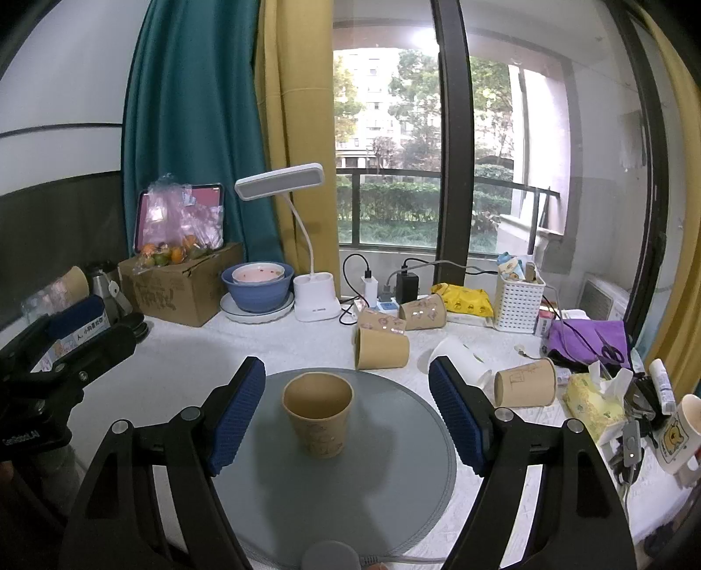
Give a pixel on the white desk lamp, and its distance along the optical axis in centimeters. (313, 294), 60 cm
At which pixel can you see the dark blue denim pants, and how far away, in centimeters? I can't find the dark blue denim pants in this picture.
Is the surface at (178, 338) less than 20 cm away from where the picture was taken? Yes or no? No.
Camera-wise, the surface at (242, 295) or the mat at (351, 491), which is closer? The mat at (351, 491) is closest.
Say the depth of the surface at (142, 298). Roughly is fine. The depth is 52 cm.
